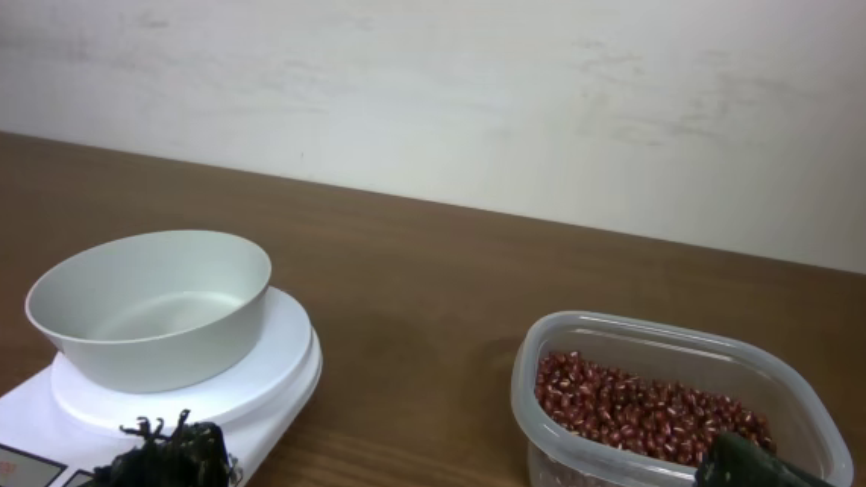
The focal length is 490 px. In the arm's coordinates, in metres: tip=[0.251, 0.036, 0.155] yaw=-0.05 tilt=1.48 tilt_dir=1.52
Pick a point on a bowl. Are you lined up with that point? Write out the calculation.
Bowl: pixel (146, 305)
Spot straight below the gripper: below the picture
Error right in the picture ≈ -0.208 m
Error up in the picture ≈ 0.202 m
Picture right, in the arm's axes = (cos(yaw), sin(yaw)) = (cos(-0.05), sin(-0.05)) = (0.999, -0.050)
Picture up, in the arm's axes = (-sin(yaw), cos(yaw)) = (0.050, 0.999)
Move = error right × picture right + error up × picture up = -0.208 × (0.999, -0.050) + 0.202 × (0.050, 0.999) = (-0.198, 0.212) m
Target = tip + move = (0.251, 0.036) + (-0.198, 0.212) = (0.053, 0.248) m
Distance to move = √((-0.198)² + 0.212²) = 0.290 m
Lined up (within 0.02 m)? 0.290 ≥ 0.02, so no
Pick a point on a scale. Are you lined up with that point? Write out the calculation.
Scale: pixel (58, 417)
Spot straight below the gripper: below the picture
Error right in the picture ≈ -0.214 m
Error up in the picture ≈ 0.123 m
Picture right, in the arm's axes = (cos(yaw), sin(yaw)) = (cos(-0.05), sin(-0.05)) = (0.999, -0.050)
Picture up, in the arm's axes = (-sin(yaw), cos(yaw)) = (0.050, 0.999)
Move = error right × picture right + error up × picture up = -0.214 × (0.999, -0.050) + 0.123 × (0.050, 0.999) = (-0.208, 0.134) m
Target = tip + move = (0.251, 0.036) + (-0.208, 0.134) = (0.043, 0.170) m
Distance to move = √((-0.208)² + 0.134²) = 0.247 m
Lined up (within 0.02 m)? 0.247 ≥ 0.02, so no
